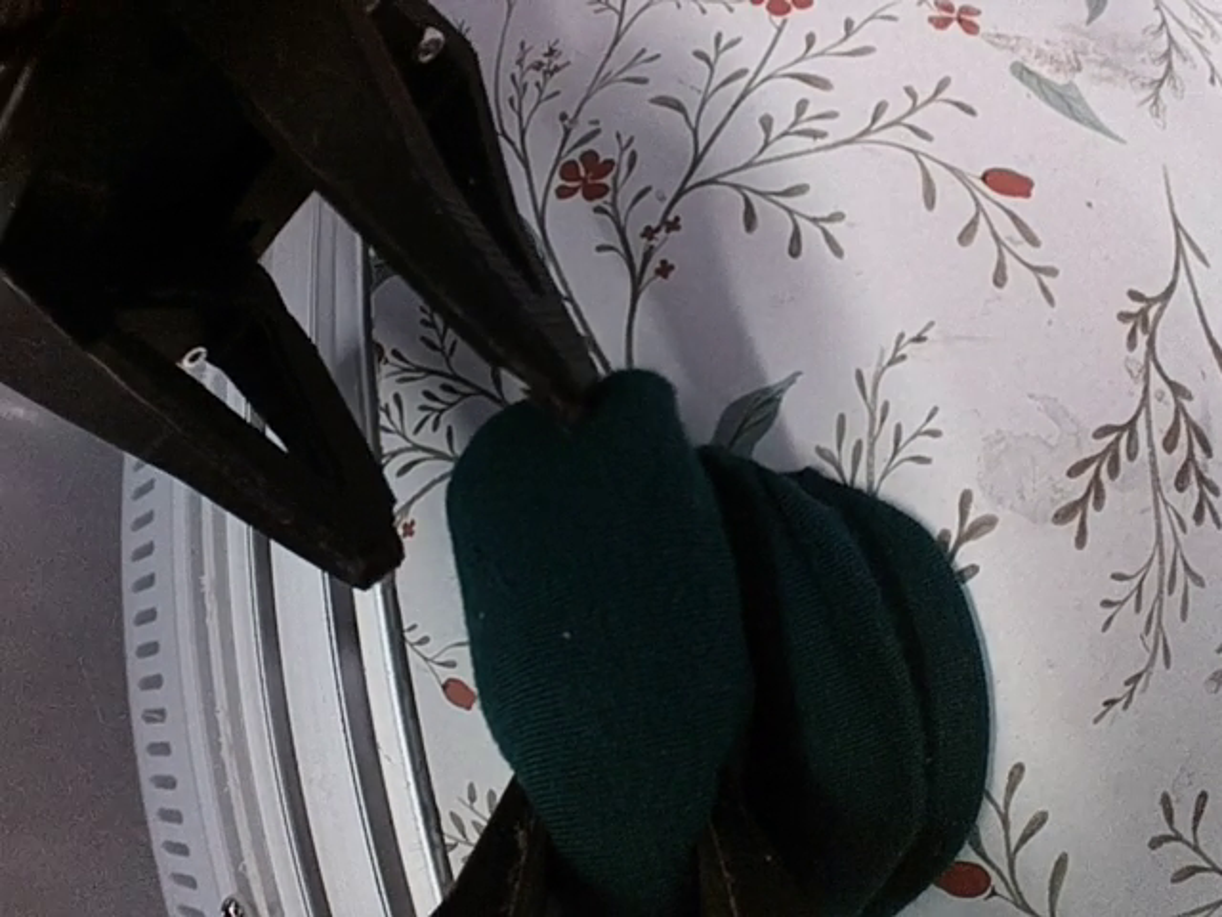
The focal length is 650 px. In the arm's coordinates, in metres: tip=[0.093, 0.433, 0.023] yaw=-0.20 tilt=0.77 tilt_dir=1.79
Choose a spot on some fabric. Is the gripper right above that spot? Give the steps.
Fabric: at (722, 562)
Spot straight below the gripper: (622, 786)
Offset right in the picture ~ 0.020 m
Offset up in the picture ~ 0.035 m
Picture right, in the arm's axes = (cos(yaw), sin(yaw)) = (cos(-0.20), sin(-0.20)) = (0.980, -0.199)
Picture up, in the arm's axes = (-sin(yaw), cos(yaw)) = (0.199, 0.980)
Move = offset right * picture right + offset up * picture up = 0.020 * (0.980, -0.199) + 0.035 * (0.199, 0.980) = (0.027, 0.030) m
New position = tip + move = (0.093, 0.433) + (0.027, 0.030) = (0.120, 0.463) m
Distance to move = sqrt(0.027**2 + 0.030**2) = 0.040 m
Lined up (within 0.02 m)? 0.040 >= 0.02, so no
